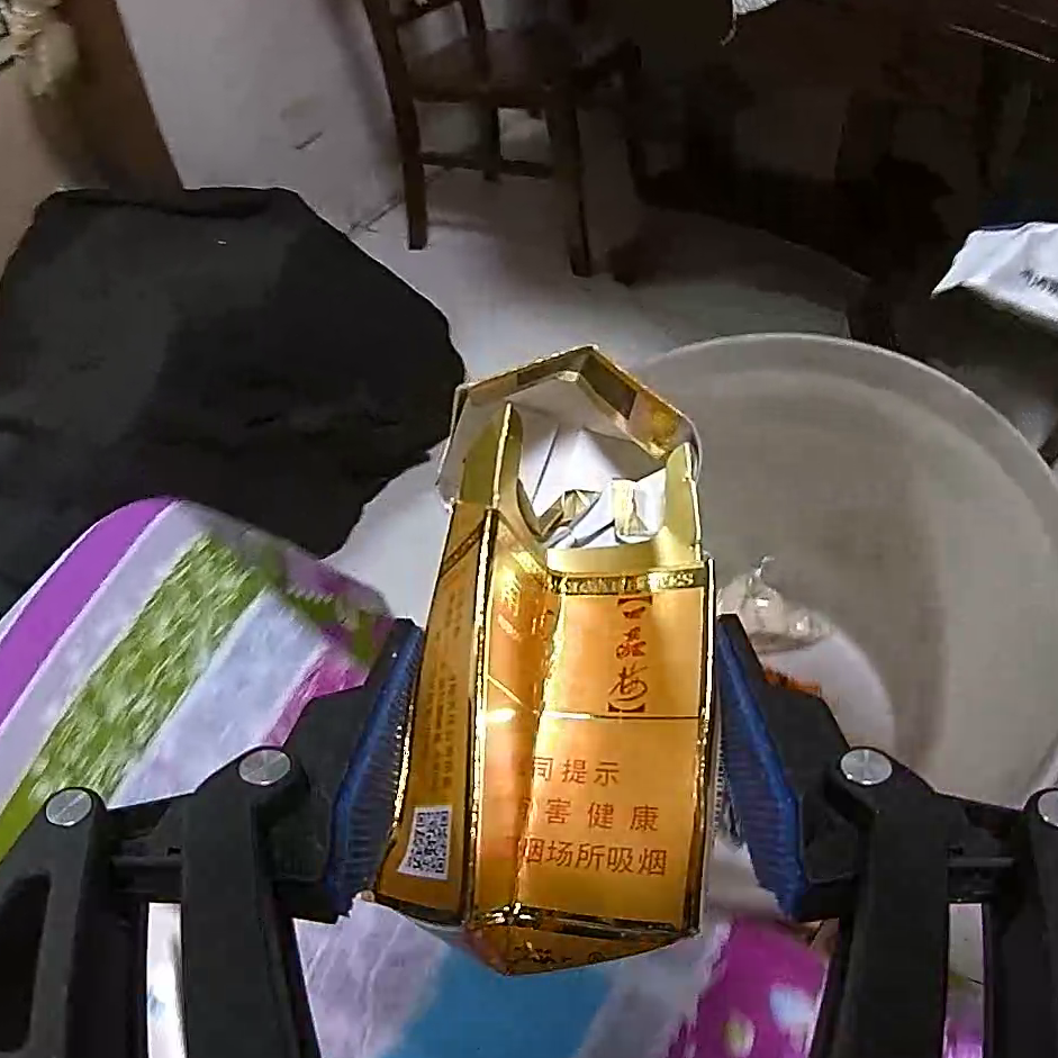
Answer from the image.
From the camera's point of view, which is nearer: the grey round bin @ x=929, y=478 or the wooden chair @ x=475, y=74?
The grey round bin, by the look of it.

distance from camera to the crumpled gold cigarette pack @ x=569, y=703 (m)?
Its depth is about 0.103 m.

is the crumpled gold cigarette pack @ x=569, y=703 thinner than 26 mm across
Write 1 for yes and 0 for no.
0

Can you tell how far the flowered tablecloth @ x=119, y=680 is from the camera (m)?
It's 0.286 m away.

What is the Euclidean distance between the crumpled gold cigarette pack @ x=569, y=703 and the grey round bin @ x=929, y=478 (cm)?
Roughly 27.7 cm.

